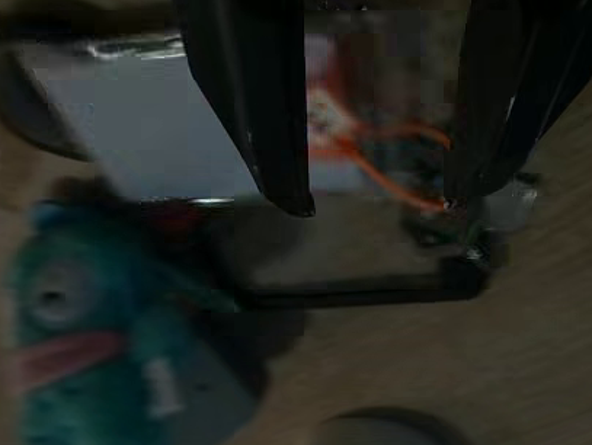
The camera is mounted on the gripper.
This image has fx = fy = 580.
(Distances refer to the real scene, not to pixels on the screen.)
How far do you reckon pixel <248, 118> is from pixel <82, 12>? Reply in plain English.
Going straight from pixel <248, 118> to pixel <82, 12> covers 15.0 cm.
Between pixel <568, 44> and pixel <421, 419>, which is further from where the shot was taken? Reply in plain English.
For pixel <421, 419> versus pixel <568, 44>, the deeper object is pixel <421, 419>.
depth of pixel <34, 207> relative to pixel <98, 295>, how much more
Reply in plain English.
The offset in depth of pixel <34, 207> relative to pixel <98, 295> is 4.3 cm.
